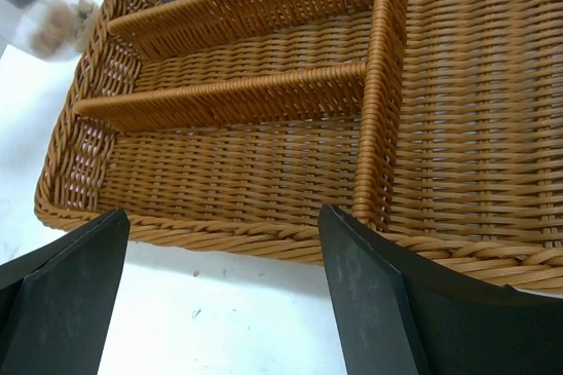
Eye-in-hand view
The wicker tray at pixel (479, 180): still ahead of the fingertips after they advance 2 cm in the direction they face? True or false?
true

I need to line up with the wicker tray at pixel (479, 180). How far sideways, in cm?
Estimate: 13.2 cm to the right.

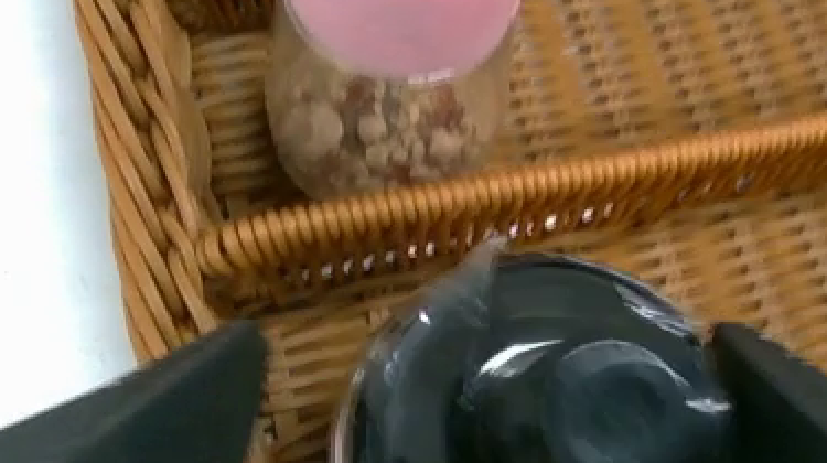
The wicker tray at pixel (792, 148): still ahead of the fingertips after they advance 4 cm in the direction they face? True or false?
true

I need to line up with the wicker tray at pixel (792, 148). How far sideways, in cm?
Estimate: 7.8 cm to the right.

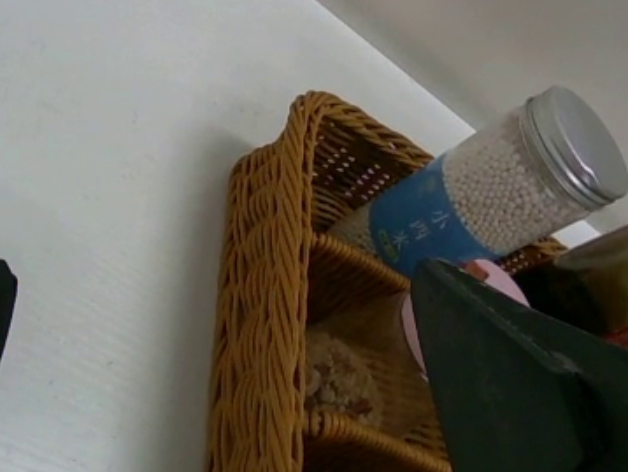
I need to line up with the wicker tray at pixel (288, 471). How far sideways, in cm?
Estimate: 2.5 cm to the right.

